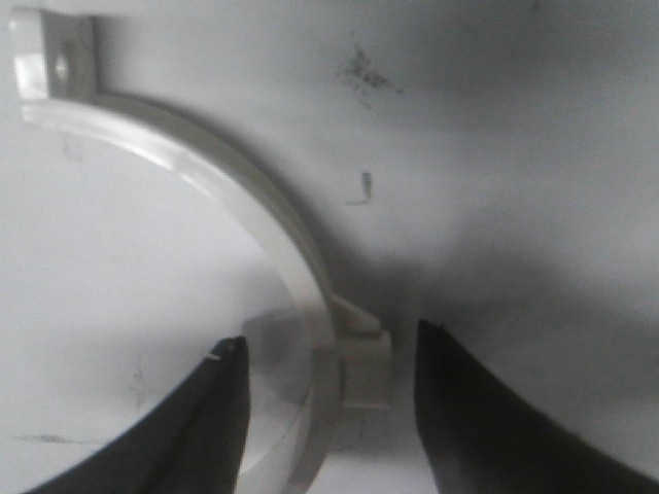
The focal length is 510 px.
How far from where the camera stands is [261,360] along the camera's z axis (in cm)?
10.1

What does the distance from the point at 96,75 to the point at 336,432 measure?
4.41 inches

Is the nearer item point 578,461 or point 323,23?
point 578,461

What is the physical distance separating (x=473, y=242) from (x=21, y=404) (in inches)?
5.19

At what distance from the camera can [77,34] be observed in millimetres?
104

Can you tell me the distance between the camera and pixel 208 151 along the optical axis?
102mm

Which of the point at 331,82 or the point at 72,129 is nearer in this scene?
the point at 72,129

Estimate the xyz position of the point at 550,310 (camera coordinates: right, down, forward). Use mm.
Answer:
(60, 20, 137)

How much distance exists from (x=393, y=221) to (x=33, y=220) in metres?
0.091

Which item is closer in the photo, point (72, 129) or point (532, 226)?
point (72, 129)

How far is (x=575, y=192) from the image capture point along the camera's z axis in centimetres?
12.9

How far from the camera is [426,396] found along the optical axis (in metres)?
0.088

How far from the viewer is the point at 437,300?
0.442 ft

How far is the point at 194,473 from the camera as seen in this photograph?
65 mm

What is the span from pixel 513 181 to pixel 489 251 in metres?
0.019

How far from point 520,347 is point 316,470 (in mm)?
64

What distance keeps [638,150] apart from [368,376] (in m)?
0.086

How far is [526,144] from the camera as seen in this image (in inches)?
4.94

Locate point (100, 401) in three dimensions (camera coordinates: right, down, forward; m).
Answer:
(-0.063, 0.047, 0.143)

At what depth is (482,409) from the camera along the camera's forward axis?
0.265 ft

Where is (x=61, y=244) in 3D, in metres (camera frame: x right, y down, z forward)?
(-0.068, 0.002, 0.130)

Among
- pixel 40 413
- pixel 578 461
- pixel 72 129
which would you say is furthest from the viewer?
pixel 40 413

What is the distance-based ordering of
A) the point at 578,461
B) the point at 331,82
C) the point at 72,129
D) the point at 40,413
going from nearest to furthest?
the point at 578,461 < the point at 72,129 < the point at 331,82 < the point at 40,413
